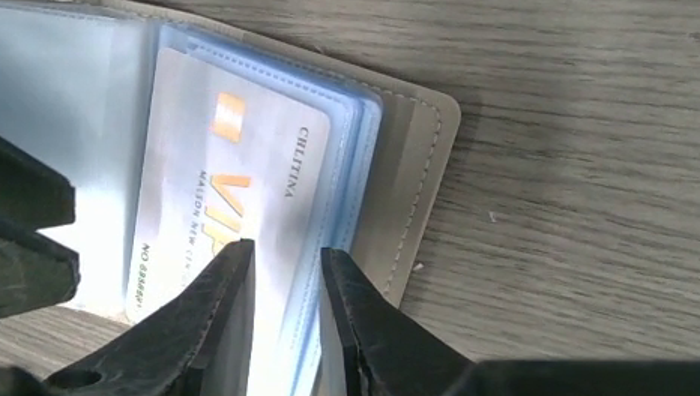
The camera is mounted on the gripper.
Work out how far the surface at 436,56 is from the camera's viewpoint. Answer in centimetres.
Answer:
14.9
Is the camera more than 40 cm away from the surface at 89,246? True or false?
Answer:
False.
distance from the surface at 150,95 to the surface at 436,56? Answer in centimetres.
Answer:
7.4
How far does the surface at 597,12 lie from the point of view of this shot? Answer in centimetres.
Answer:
13.3
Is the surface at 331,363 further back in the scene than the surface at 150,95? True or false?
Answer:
False.
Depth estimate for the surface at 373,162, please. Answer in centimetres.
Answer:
16.1
